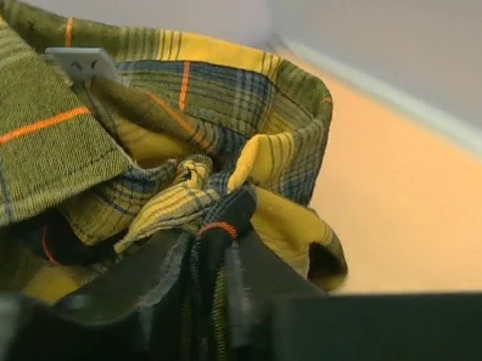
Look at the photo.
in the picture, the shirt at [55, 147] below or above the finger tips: above
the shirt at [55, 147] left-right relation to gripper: left
